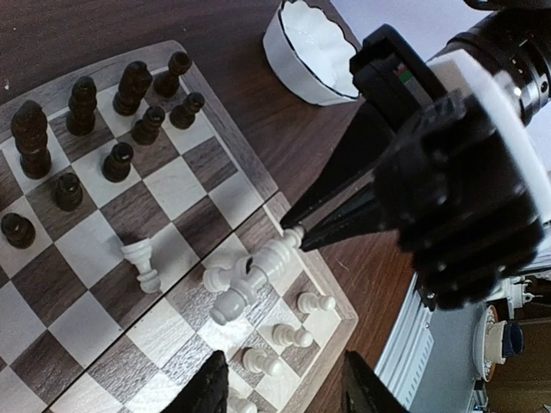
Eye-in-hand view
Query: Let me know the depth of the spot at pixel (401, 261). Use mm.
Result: About 377 millimetres.
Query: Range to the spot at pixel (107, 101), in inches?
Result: About 5.6 inches.
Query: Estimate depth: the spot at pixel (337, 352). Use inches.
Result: About 8.9 inches.
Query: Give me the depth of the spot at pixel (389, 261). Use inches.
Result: About 13.9 inches.
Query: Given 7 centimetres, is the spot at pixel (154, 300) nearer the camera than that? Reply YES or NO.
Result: NO.
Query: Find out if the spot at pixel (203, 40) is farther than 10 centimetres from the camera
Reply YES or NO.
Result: YES.
